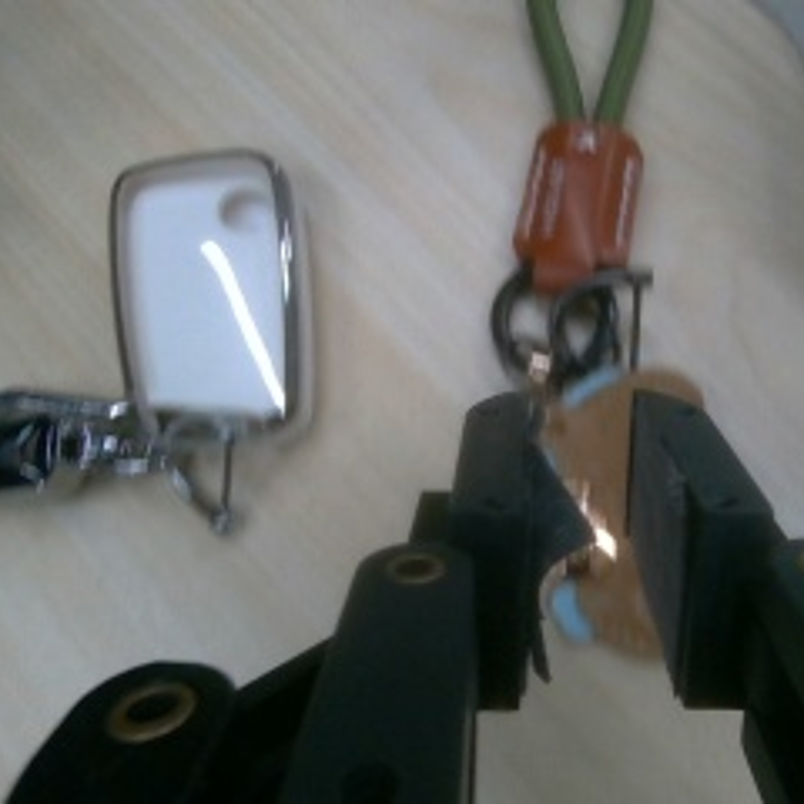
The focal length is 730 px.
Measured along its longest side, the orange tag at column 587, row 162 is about 38 mm.
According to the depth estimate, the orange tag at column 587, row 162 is 159 mm from the camera.
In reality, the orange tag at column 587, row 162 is 24 mm wide.
